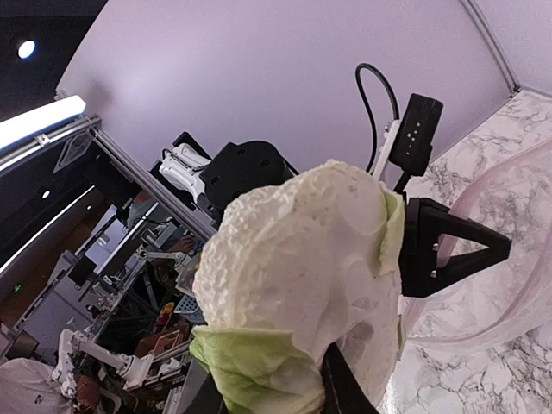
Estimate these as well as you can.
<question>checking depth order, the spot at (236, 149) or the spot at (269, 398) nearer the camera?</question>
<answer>the spot at (269, 398)</answer>
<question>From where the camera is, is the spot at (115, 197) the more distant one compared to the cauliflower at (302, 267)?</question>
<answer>yes</answer>
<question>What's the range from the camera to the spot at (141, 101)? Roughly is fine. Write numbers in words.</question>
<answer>seventy-six centimetres</answer>
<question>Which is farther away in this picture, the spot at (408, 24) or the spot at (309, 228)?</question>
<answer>the spot at (408, 24)</answer>
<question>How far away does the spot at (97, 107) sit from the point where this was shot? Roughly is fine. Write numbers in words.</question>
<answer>seventy-eight centimetres</answer>
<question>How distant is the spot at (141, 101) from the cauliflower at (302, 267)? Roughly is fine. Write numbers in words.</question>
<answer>eighty-four centimetres</answer>
